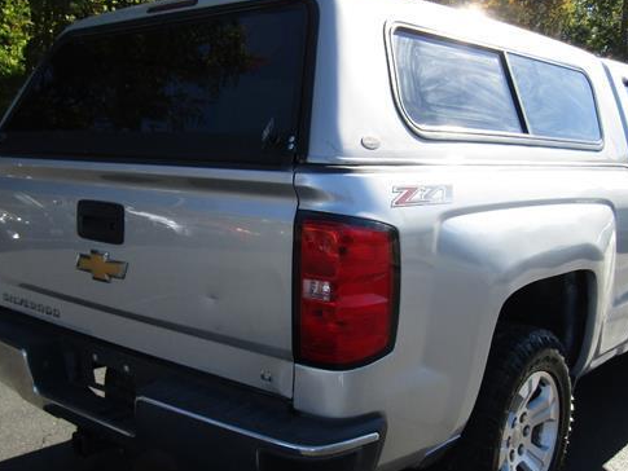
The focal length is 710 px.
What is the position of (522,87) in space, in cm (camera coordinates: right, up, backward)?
(87, 62, -300)

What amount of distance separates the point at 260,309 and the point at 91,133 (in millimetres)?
1129

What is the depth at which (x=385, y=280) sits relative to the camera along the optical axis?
6.62ft

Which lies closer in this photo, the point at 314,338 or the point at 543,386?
the point at 314,338

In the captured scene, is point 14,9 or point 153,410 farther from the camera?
point 14,9

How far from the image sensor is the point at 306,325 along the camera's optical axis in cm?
202

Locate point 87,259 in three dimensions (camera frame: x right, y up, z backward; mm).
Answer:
(-842, -90, -2650)

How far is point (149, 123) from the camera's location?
104 inches

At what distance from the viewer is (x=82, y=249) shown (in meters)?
2.67

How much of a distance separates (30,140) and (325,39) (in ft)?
4.87

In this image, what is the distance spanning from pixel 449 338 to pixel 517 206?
2.01 feet

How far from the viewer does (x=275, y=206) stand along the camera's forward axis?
2.08m

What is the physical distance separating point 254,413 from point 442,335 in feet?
2.04

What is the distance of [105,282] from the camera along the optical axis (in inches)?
102

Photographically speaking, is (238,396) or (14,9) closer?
(238,396)

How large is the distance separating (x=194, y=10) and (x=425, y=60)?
86 cm

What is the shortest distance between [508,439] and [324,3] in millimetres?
1705

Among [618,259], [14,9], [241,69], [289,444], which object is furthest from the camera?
[14,9]

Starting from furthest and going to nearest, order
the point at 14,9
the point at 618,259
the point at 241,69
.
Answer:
the point at 14,9 > the point at 618,259 > the point at 241,69

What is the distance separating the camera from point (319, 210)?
78.6 inches

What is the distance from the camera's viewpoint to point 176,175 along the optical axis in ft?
7.60

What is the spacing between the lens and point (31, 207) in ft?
9.41

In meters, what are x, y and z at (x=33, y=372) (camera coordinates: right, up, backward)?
(-1.07, -0.52, -2.70)
